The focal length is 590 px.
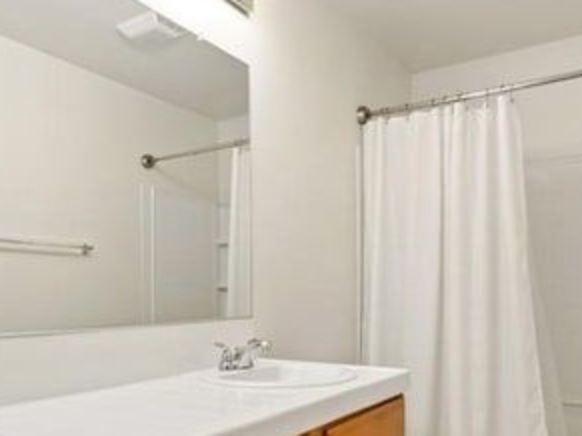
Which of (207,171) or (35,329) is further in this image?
(207,171)

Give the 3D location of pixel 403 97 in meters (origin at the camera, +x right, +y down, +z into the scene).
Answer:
(0.61, -0.67, 3.69)

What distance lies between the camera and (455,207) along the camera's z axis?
9.07 ft

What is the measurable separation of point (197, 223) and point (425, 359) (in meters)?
1.38

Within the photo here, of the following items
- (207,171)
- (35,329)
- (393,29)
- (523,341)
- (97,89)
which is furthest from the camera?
(393,29)

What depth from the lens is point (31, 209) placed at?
4.32 feet

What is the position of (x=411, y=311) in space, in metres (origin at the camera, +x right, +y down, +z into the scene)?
(0.52, 0.43, 2.79)

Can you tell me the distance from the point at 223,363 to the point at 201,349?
0.41 ft

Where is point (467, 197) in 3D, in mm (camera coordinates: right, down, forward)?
(736, -74, 2783)

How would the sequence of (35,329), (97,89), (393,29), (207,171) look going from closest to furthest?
(35,329) < (97,89) < (207,171) < (393,29)

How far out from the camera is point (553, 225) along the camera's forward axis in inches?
139

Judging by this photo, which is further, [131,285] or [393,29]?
[393,29]

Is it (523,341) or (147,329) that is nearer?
(147,329)

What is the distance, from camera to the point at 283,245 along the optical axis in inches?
91.5

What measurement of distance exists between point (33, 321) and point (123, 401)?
0.93 feet

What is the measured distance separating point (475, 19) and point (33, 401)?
277 cm

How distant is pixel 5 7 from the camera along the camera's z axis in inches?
51.8

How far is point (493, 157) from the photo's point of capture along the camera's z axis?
2755 mm

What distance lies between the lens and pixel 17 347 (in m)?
1.20

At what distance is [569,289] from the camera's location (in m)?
3.45

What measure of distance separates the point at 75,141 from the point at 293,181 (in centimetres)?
111

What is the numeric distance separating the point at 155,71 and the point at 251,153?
1.65 feet

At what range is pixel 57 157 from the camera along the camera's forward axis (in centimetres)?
140
